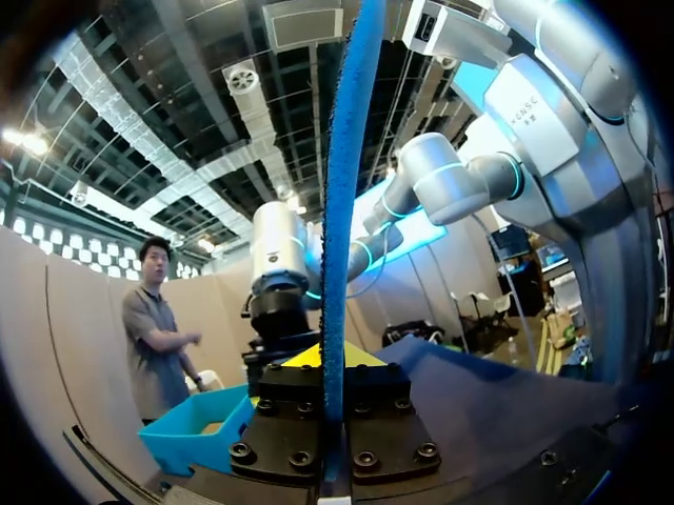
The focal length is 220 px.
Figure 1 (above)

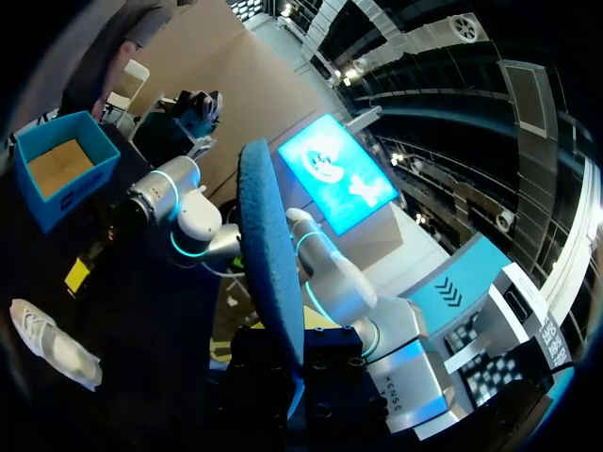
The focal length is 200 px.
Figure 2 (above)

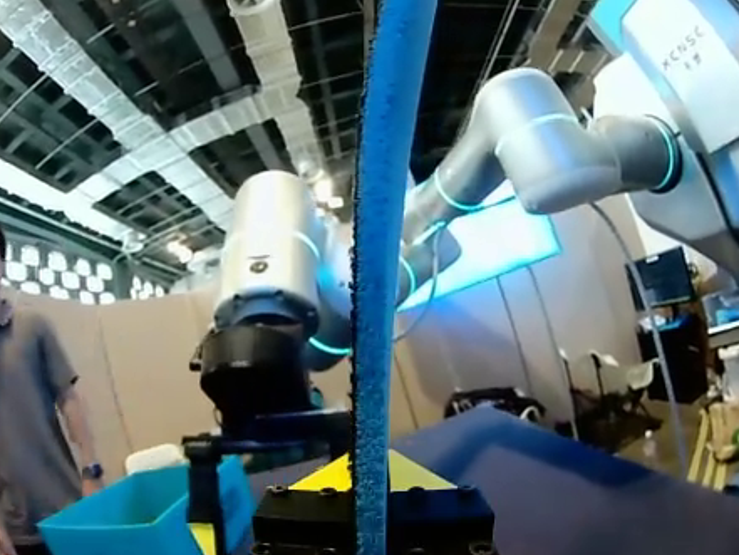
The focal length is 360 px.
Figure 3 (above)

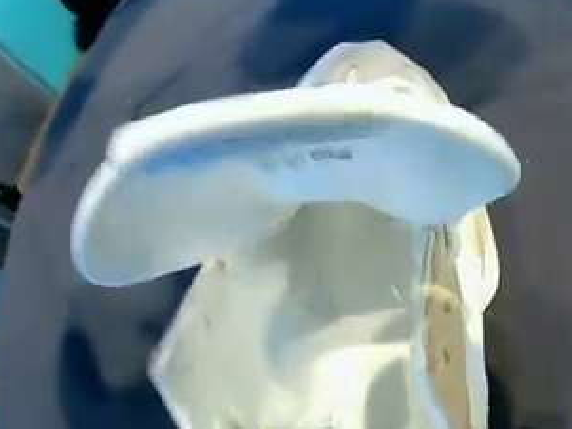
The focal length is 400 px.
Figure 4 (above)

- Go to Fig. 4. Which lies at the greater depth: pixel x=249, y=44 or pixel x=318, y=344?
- pixel x=249, y=44
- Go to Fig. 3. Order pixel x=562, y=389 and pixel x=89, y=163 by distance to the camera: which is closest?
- pixel x=562, y=389
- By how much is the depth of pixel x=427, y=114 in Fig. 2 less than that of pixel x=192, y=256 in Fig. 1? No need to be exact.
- 229 centimetres
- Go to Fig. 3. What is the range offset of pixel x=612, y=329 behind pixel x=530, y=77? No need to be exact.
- 170 centimetres
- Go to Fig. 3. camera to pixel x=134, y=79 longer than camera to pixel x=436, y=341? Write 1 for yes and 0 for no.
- 1
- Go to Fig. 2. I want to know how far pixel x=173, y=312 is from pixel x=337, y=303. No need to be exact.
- 53 centimetres
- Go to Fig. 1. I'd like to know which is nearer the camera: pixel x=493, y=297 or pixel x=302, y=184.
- pixel x=493, y=297
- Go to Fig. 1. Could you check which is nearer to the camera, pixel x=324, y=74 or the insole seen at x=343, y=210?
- the insole seen at x=343, y=210
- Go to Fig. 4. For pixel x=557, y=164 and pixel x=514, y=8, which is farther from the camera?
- pixel x=514, y=8
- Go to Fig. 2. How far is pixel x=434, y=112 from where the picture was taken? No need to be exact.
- 347 centimetres
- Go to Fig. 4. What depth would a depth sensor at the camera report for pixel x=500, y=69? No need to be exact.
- 23 centimetres
